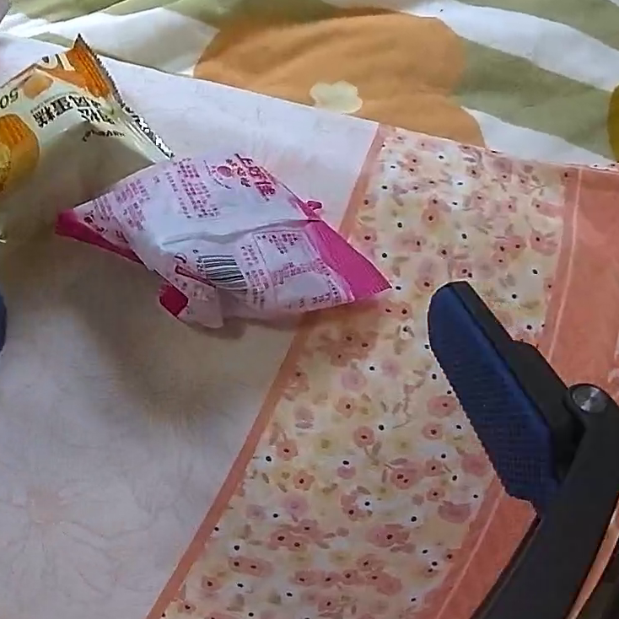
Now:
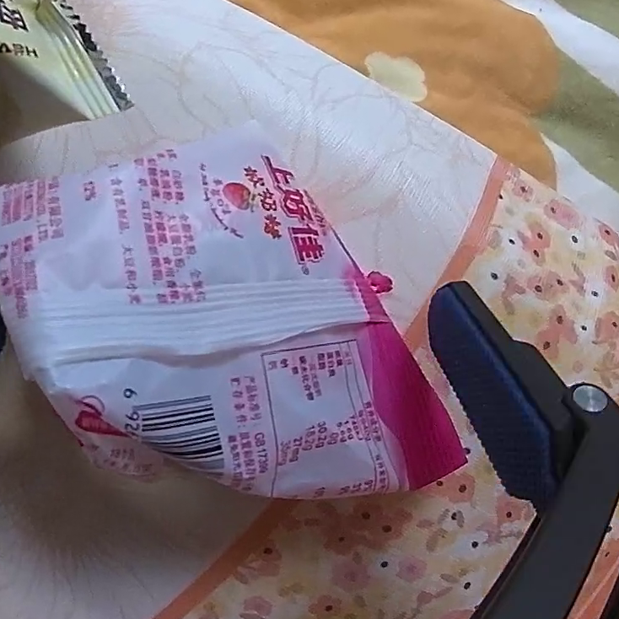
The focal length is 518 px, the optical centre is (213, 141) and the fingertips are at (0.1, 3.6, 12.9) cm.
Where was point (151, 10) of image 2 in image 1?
[156, 95]
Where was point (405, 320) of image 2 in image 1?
[334, 221]
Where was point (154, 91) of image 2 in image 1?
[174, 137]
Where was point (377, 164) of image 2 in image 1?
[301, 145]
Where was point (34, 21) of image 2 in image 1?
[115, 119]
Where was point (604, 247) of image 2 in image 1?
[463, 156]
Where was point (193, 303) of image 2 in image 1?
[215, 216]
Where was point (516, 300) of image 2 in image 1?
[402, 197]
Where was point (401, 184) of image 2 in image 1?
[316, 152]
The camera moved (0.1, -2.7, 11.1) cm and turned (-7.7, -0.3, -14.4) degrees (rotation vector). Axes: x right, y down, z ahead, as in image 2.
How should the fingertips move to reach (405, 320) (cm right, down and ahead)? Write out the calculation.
Match in image 1: (334, 221)
Lens distortion: noticeable, but triangulation still works here
Corrected for the turn = (334, 221) rotated by (7.7, 0.3, 14.4) degrees = (320, 179)
Shift in y = 179 − 320 = -141 px
Pixels from centre = 179 − 141 = 38 px
Depth = (focal length × move down − pixels from centre × move ahead) / shift = (518 × (-2.7) − 38 × 11.1) / (-141) = (-1398.6 − 421.8) / (-141) = -1820.4 / (-141) = 12.9 cm
Right of the camera ≈ 5.3 cm
Down from the camera ≈ 4.9 cm
Offset = (right, down, depth) − fingertips = (5.3, 4.9, 12.9) − (0.1, 3.6, 12.9) = (5.2, 1.3, 0.0) cm
Between the fingers? no
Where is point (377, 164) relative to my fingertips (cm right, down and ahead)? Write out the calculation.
Match in image 1: (301, 145)
Lens distortion: too large to triangulate
Depth by eye ≈ 14.2 cm
Right of the camera ≈ 4.7 cm
Down from the camera ≈ 0.6 cm
Offset = (right, down, depth) − fingertips = (4.7, 0.6, 14.2) − (0.1, 3.6, 12.9) = (4.6, -3.0, 1.3) cm
Between the fingers? no
